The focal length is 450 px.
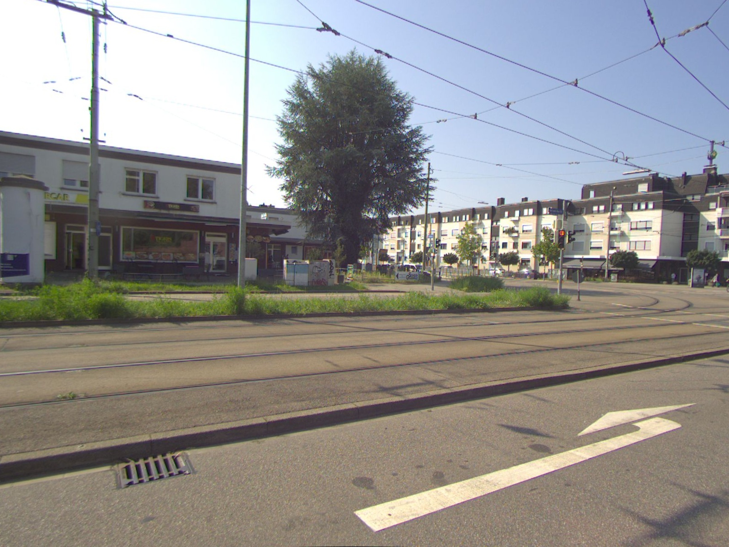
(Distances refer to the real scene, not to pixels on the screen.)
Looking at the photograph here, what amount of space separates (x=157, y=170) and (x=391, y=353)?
2292 cm

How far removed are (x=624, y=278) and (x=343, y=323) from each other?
6294cm

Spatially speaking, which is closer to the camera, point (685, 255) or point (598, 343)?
point (598, 343)

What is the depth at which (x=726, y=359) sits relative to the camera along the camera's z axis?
8.33 metres

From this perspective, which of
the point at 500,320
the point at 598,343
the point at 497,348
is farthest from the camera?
the point at 500,320

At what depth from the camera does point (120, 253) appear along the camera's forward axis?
2643 centimetres

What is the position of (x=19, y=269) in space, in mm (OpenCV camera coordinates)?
(-13175, -145, 16811)

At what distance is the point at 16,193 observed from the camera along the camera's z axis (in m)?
16.7

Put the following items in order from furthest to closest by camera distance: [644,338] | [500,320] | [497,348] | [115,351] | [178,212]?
1. [178,212]
2. [500,320]
3. [644,338]
4. [497,348]
5. [115,351]

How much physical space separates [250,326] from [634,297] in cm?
2219

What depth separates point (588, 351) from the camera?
8.21 m

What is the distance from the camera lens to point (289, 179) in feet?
135

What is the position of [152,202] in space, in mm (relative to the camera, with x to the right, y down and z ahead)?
(-12092, -3881, 25337)

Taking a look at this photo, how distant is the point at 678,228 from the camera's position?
220ft

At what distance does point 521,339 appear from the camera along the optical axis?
30.8 feet

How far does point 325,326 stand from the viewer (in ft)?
32.5

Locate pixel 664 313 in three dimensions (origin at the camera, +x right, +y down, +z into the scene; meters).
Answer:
(10.48, 1.36, 15.90)

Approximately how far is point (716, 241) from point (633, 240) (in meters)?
9.91

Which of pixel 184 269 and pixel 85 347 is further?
pixel 184 269

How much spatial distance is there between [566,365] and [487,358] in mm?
1177

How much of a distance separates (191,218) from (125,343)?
20532 mm

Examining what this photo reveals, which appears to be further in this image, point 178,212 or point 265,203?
point 265,203

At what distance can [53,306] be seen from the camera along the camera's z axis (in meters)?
9.13
